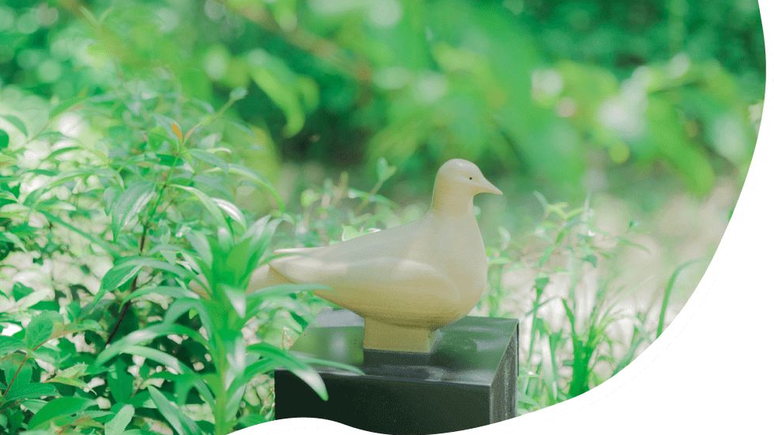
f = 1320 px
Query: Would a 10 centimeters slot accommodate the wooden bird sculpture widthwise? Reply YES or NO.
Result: NO
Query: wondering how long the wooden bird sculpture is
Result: 30 centimeters
